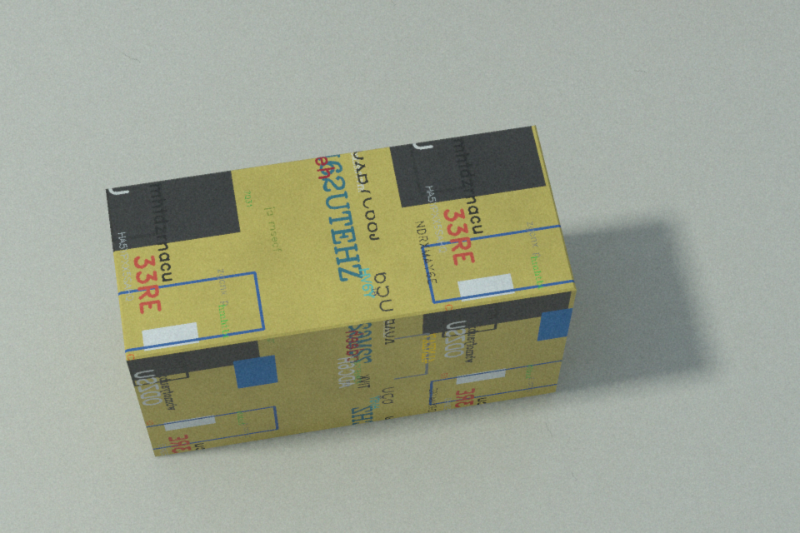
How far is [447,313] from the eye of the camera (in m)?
0.635

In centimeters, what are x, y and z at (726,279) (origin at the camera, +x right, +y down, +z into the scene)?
(13.1, 0.5, 74.0)

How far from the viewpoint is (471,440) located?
70.7 centimetres

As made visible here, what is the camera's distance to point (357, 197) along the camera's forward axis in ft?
2.139

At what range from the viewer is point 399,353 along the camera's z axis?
65.7 cm

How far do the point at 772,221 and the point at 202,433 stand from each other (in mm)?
248

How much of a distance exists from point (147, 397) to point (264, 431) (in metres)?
0.062

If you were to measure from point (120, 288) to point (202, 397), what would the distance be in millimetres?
54

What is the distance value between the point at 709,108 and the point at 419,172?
6.90 inches

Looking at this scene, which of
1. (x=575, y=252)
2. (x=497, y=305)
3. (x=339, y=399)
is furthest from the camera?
(x=575, y=252)

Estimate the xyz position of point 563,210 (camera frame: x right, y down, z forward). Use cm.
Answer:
(6.7, -2.3, 75.4)

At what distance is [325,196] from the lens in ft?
2.139

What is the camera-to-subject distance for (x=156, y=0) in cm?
80.0

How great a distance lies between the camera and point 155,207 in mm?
649

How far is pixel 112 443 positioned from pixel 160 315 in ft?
0.312

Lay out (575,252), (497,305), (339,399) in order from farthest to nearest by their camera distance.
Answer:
(575,252) → (339,399) → (497,305)

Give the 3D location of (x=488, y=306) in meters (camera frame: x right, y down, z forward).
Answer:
(0.031, 0.014, 0.635)

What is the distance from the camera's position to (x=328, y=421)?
0.702 meters

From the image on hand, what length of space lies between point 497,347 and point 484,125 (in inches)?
5.38

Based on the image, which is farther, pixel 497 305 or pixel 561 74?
pixel 561 74

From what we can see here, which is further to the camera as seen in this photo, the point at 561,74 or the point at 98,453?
the point at 561,74

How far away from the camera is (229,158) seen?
2.505 ft

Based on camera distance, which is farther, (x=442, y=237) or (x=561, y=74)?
(x=561, y=74)
